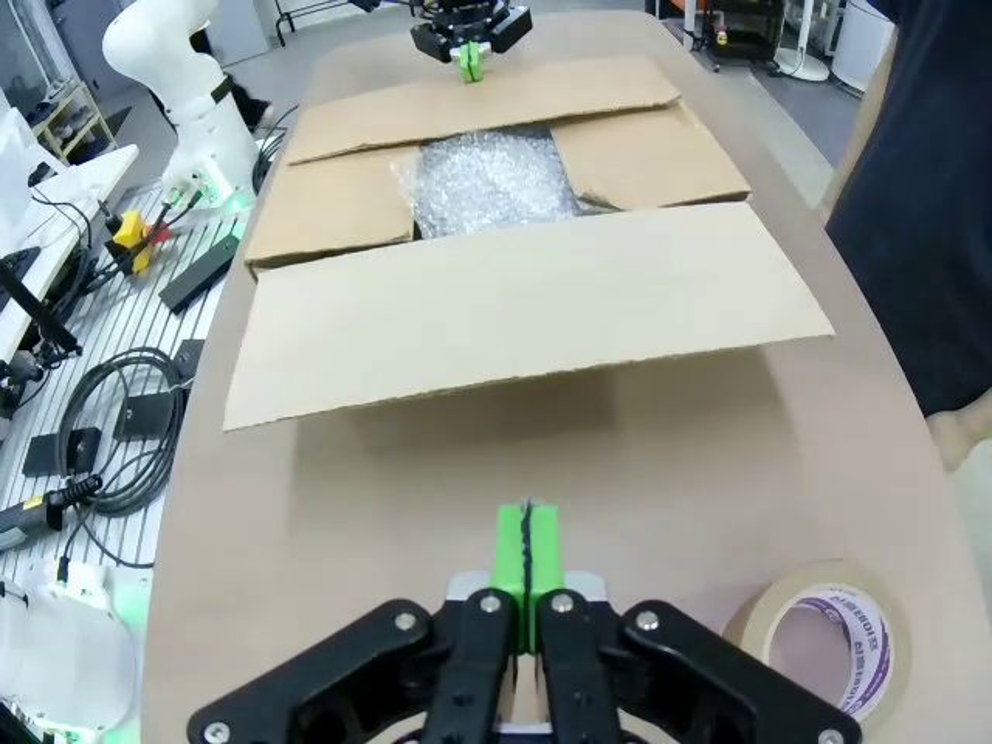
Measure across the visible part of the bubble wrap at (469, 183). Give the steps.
True size: about 11.7 cm
Endpoints: (403, 193), (562, 169)
Size in the image = sqrt((562 - 403)^2 + (193 - 169)^2) = 161 px
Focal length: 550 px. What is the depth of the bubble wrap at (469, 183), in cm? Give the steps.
Distance = focal length * true size / size in the image = 550 * 11.7 / 161 = 40.0 cm
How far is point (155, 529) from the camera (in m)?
0.520
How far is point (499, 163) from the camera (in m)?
0.390
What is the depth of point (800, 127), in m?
2.027
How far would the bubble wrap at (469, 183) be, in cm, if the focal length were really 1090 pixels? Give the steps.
Distance = focal length * true size / size in the image = 1090 * 11.7 / 161 = 79.2 cm
